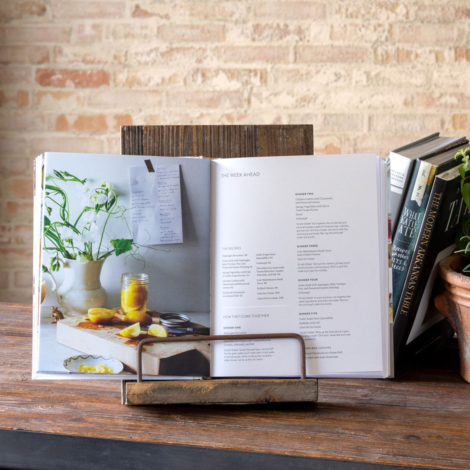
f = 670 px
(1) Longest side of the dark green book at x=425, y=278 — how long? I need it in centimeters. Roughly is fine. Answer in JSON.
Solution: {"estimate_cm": 26}
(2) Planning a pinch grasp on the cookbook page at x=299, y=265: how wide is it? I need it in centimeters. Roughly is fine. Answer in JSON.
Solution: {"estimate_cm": 19}
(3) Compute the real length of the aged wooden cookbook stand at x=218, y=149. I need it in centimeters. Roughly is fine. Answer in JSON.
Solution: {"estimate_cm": 33}
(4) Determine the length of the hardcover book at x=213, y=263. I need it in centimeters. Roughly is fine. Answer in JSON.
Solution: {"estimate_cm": 39}
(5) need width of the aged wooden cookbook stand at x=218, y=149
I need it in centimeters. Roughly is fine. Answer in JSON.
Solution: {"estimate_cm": 23}
